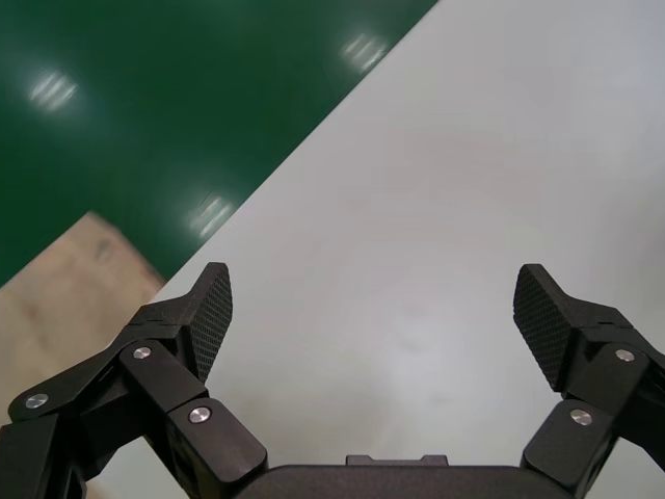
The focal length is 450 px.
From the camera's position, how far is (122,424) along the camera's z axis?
104 millimetres

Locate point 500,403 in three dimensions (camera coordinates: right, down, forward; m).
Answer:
(0.165, 0.151, 0.435)

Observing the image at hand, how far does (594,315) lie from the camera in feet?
0.400

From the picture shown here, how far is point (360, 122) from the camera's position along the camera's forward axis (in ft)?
1.640

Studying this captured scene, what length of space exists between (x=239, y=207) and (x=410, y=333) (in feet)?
0.724

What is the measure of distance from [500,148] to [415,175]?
0.333 ft

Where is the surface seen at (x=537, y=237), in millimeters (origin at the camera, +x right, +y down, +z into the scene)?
(219, -13, 473)

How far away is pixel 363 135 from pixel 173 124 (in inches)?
8.27

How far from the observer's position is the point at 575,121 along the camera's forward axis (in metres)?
0.501

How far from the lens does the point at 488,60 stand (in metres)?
0.515

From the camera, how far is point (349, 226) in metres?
0.477

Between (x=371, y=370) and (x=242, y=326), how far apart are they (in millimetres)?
136

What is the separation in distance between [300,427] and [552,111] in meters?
0.436

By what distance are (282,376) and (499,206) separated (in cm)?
28.8

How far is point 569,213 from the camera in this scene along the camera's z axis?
479mm

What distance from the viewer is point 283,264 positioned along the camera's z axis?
18.45 inches

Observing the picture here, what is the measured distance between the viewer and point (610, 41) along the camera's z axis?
20.51 inches

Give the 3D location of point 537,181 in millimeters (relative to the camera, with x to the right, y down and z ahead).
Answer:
(224, -74, 487)
